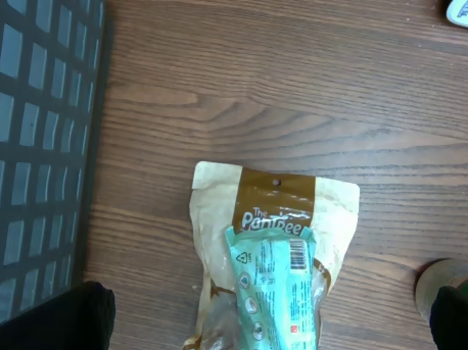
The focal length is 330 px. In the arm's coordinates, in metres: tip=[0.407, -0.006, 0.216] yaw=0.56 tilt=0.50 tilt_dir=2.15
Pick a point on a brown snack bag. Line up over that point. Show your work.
Brown snack bag: at (248, 199)
Going straight down, the gripper lands at: (269, 234)
Offset right in the image ≈ -0.018 m
Offset up in the image ≈ 0.028 m
Image right, in the arm's axes = (cos(yaw), sin(yaw)) = (cos(0.56), sin(0.56)) = (0.847, 0.531)
Image up, in the arm's axes = (-sin(yaw), cos(yaw)) = (-0.531, 0.847)
Move = offset right * image right + offset up * image up = -0.018 * (0.847, 0.531) + 0.028 * (-0.531, 0.847) = (-0.030, 0.014) m
Goal = tip + move = (0.407, -0.006) + (-0.030, 0.014) = (0.377, 0.008) m
Distance to move = sqrt((-0.030)^2 + 0.014^2) = 0.033 m
Already lined up (within 0.02 m)? 0.033 >= 0.02, so no
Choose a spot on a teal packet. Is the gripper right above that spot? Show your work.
Teal packet: at (271, 253)
Going straight down, the gripper lands at: (269, 234)
Offset right in the image ≈ 0.003 m
Offset up in the image ≈ -0.015 m
Image right, in the arm's axes = (cos(yaw), sin(yaw)) = (cos(0.56), sin(0.56)) = (0.847, 0.531)
Image up, in the arm's axes = (-sin(yaw), cos(yaw)) = (-0.531, 0.847)
Move = offset right * image right + offset up * image up = 0.003 * (0.847, 0.531) + (-0.015) * (-0.531, 0.847) = (0.011, -0.011) m
Goal = tip + move = (0.407, -0.006) + (0.011, -0.011) = (0.418, -0.017) m
Distance to move = sqrt(0.011^2 + (-0.011)^2) = 0.016 m
Lined up (within 0.02 m)? 0.016 < 0.02, so yes
